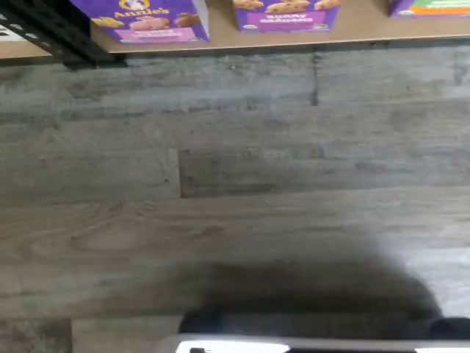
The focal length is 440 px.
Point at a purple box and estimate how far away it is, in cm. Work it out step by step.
Position in the image: (257, 15)
Edge pixels: (236, 16), (336, 16)
Size in pixels = 336 - 236 = 100 px
Physical size ~ 13.6 cm
Depth = focal length * physical size / size in pixels = 440 * 13.6 / 100 = 59.8 cm
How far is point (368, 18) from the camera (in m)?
0.670
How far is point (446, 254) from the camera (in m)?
0.721
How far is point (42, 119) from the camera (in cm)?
77.4
